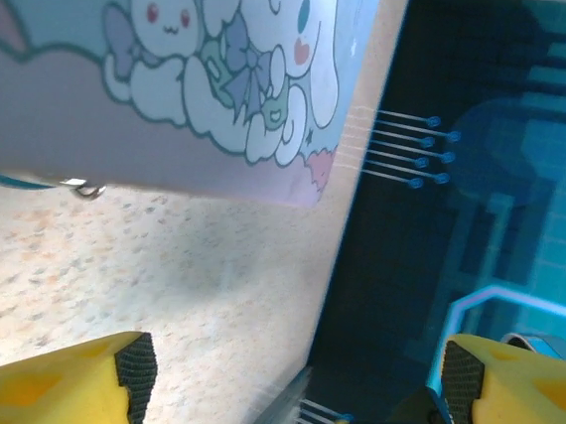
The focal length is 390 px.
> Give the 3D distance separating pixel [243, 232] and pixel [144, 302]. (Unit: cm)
approx 9.9 centimetres
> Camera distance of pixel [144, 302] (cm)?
The camera is 18.9 centimetres from pixel [144, 302].
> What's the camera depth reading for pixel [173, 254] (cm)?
Maybe 20.2 centimetres.
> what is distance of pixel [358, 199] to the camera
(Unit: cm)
The camera is 70.1 centimetres from pixel [358, 199].
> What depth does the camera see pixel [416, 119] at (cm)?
It's roughly 67.9 centimetres from the lens.
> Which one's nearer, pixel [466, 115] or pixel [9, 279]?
That would be pixel [9, 279].
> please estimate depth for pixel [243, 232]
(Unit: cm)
Depth: 27.5 centimetres.
